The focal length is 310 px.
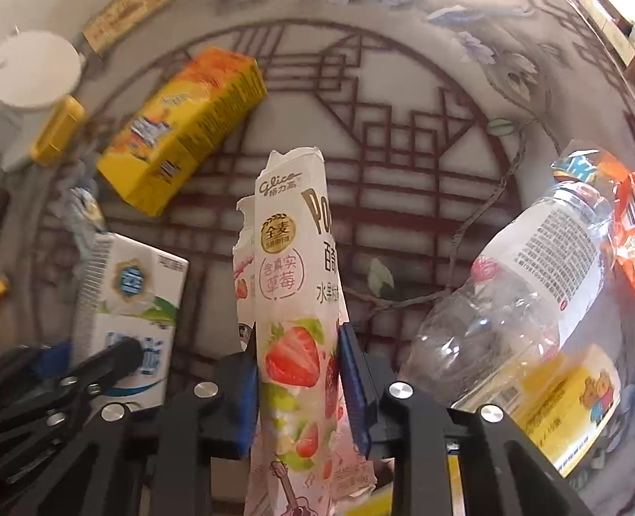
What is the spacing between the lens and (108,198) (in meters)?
0.212

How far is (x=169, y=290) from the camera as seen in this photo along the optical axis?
16.1cm

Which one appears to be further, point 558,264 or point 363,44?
point 363,44

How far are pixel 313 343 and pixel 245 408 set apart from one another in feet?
0.108

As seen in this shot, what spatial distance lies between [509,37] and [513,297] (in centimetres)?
28.3

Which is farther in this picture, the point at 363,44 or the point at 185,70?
the point at 363,44

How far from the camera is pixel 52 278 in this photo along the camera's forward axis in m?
0.203

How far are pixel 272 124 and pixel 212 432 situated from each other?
19.7 centimetres

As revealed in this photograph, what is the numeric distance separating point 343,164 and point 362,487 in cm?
18.3

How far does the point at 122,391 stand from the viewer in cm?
12.7

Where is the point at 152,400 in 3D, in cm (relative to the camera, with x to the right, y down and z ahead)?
(-9.2, 8.1, 14.2)

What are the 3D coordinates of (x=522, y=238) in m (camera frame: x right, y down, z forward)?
(0.089, -0.008, 0.112)

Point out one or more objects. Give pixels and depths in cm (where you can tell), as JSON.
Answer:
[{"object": "yellow box", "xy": [565, 405]}, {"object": "clear plastic bottle", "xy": [520, 290]}, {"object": "pink strawberry Pocky box", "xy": [294, 346], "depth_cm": 9.8}]

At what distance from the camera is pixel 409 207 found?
175mm

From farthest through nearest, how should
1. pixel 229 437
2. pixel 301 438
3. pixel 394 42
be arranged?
1. pixel 394 42
2. pixel 301 438
3. pixel 229 437

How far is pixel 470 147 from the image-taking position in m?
0.179

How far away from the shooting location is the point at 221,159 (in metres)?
0.202

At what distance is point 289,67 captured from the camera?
218mm
